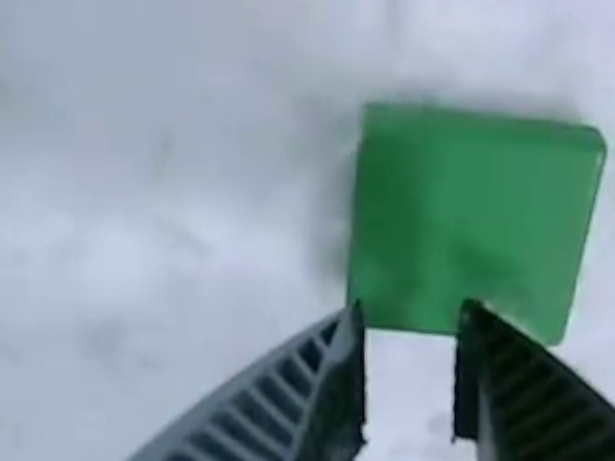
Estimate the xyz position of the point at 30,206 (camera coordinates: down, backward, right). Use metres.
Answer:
(-0.004, -0.146, -0.043)

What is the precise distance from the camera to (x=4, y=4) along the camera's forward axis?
13.0cm

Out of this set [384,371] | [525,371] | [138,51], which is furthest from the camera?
[384,371]

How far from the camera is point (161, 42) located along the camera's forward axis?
0.130 meters

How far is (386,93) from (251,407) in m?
0.050

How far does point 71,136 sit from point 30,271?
1.04 inches

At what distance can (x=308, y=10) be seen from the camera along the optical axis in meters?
0.125

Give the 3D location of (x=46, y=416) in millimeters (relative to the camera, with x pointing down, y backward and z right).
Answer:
(33, -168, -46)

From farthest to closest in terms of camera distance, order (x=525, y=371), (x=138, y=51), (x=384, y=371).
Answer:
(x=384, y=371)
(x=138, y=51)
(x=525, y=371)

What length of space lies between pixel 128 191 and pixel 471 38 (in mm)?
58

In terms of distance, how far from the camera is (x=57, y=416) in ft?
0.549

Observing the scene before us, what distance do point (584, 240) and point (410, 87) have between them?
3.5cm

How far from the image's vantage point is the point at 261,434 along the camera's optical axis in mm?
102

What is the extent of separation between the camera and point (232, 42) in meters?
0.128

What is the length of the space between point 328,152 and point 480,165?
0.024 m

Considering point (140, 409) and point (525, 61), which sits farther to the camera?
point (140, 409)

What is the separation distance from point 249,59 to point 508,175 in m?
0.041

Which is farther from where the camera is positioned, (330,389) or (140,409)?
(140,409)

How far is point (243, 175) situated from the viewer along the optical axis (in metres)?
0.139

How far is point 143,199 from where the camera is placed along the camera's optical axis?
0.143 metres

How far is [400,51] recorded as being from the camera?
126 millimetres

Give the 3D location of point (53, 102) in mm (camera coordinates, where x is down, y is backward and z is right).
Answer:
(-19, -136, -37)

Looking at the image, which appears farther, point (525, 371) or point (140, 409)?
point (140, 409)
